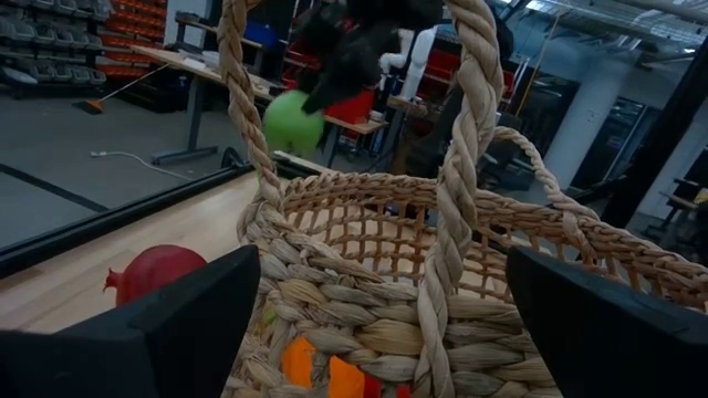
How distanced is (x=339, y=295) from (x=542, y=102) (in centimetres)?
558.0

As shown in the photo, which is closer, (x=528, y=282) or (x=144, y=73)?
(x=528, y=282)

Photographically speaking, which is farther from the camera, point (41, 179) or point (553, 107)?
point (553, 107)

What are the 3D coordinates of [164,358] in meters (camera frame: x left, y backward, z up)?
(0.034, -0.062, -0.027)

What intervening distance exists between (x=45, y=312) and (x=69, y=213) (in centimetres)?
204.7

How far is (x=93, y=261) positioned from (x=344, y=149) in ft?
10.477

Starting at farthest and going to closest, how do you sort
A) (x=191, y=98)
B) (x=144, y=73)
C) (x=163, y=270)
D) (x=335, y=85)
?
1. (x=144, y=73)
2. (x=191, y=98)
3. (x=335, y=85)
4. (x=163, y=270)

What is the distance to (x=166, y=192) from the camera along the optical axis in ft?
1.828

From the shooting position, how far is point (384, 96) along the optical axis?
99.21 inches

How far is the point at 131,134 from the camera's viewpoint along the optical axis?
325.9 cm

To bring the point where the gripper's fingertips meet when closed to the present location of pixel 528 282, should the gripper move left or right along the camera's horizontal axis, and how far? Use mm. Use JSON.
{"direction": "right", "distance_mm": 36}

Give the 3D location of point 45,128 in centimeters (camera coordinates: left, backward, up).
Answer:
(249.2, -284.0, 59.1)

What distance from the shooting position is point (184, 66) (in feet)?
8.358

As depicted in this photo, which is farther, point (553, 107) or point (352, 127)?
point (553, 107)

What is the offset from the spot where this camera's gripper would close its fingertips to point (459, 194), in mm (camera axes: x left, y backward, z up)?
(-22, -1, 22)

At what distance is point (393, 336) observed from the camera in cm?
12.1

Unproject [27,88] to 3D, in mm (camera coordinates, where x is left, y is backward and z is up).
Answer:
(3089, -3324, 1065)

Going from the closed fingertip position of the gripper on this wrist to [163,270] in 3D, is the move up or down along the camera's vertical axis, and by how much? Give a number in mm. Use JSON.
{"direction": "down", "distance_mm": 41}

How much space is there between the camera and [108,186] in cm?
231.0

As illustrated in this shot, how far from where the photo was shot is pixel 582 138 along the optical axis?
16.297 feet

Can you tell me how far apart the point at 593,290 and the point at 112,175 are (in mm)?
2968

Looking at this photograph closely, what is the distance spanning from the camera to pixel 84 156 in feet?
8.531

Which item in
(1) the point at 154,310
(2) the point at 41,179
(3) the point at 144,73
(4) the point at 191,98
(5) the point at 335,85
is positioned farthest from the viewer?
(3) the point at 144,73

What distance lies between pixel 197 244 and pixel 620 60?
5949 mm

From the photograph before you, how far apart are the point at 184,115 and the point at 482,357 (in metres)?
4.882

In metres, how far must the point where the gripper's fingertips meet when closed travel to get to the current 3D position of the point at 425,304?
0.020

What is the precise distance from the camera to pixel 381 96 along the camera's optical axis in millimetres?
2525
